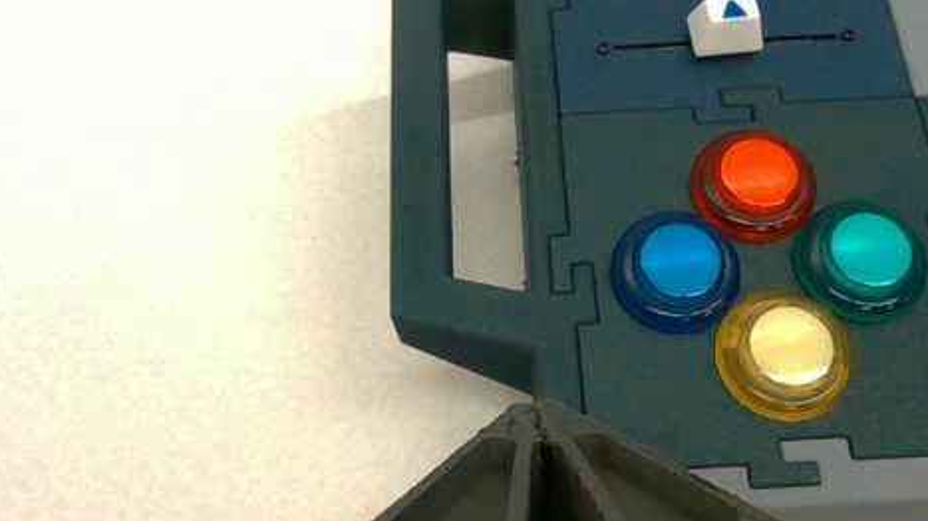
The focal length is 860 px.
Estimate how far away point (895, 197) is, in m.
0.23
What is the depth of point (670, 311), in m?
0.21
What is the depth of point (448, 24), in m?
0.27
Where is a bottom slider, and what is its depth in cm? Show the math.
Pixel: (726, 24)
Edge pixels: (689, 29), (762, 22)
Size in pixels = sqrt((762 - 689)^2 + (29 - 22)^2) = 73 px
Real size: about 2.0 cm
Distance from the camera = focal length * real size / size in pixels = 860 * 2.0 / 73 = 23.6 cm
